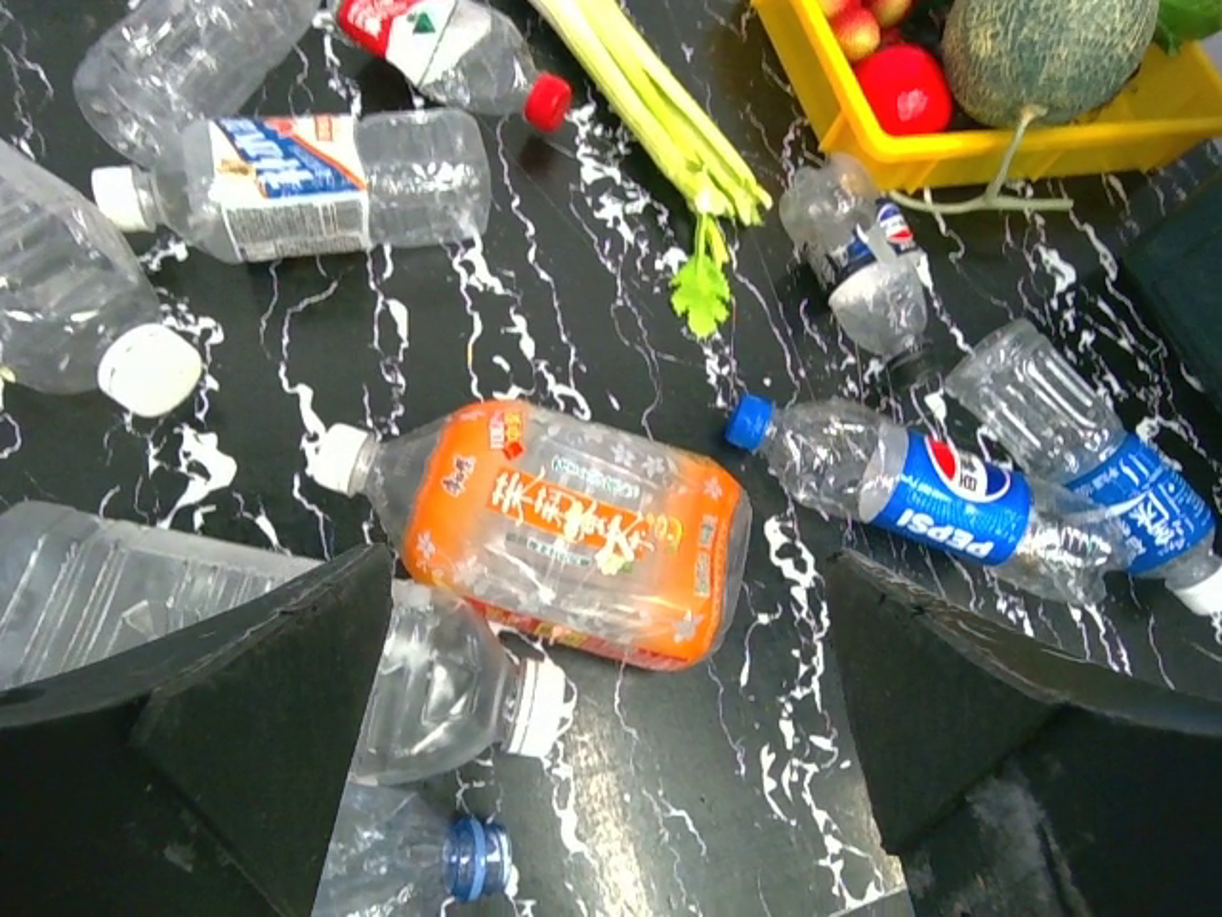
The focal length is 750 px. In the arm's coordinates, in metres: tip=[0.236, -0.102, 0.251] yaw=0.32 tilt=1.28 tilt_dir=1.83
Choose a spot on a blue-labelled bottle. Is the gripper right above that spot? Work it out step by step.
Blue-labelled bottle: at (842, 459)
Spot straight below the gripper: (508, 677)
Gap right in the picture ~ 0.178 m
Gap up in the picture ~ 0.126 m
Picture right, in the arm's axes = (cos(yaw), sin(yaw)) = (cos(0.32), sin(0.32)) = (0.949, 0.315)
Picture up, in the arm's axes = (-sin(yaw), cos(yaw)) = (-0.315, 0.949)
Move = gap right * picture right + gap up * picture up = 0.178 * (0.949, 0.315) + 0.126 * (-0.315, 0.949) = (0.129, 0.176) m
Goal = tip + move = (0.236, -0.102) + (0.129, 0.176) = (0.365, 0.074) m
Distance to move = sqrt(0.129**2 + 0.176**2) = 0.218 m
Lined up (within 0.02 m)? 0.218 >= 0.02, so no
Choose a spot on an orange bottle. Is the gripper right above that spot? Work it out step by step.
Orange bottle: at (592, 535)
Spot straight below the gripper: (508, 677)
Gap right in the picture ~ 0.031 m
Gap up in the picture ~ 0.059 m
Picture right, in the arm's axes = (cos(yaw), sin(yaw)) = (cos(0.32), sin(0.32)) = (0.949, 0.315)
Picture up, in the arm's axes = (-sin(yaw), cos(yaw)) = (-0.315, 0.949)
Move = gap right * picture right + gap up * picture up = 0.031 * (0.949, 0.315) + 0.059 * (-0.315, 0.949) = (0.011, 0.066) m
Goal = tip + move = (0.236, -0.102) + (0.011, 0.066) = (0.247, -0.036) m
Distance to move = sqrt(0.011**2 + 0.066**2) = 0.067 m
Lined up (within 0.02 m)? 0.067 >= 0.02, so no
